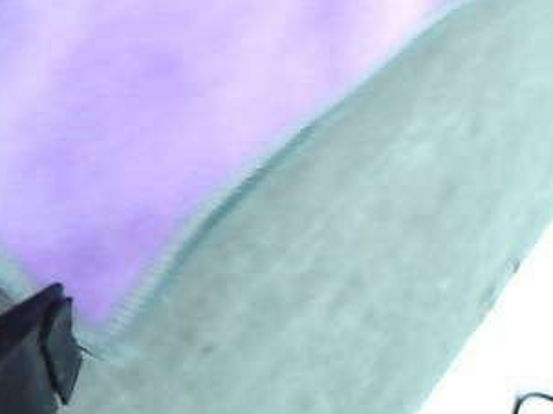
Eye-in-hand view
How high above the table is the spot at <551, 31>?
around 0 inches
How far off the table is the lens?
around 7 inches
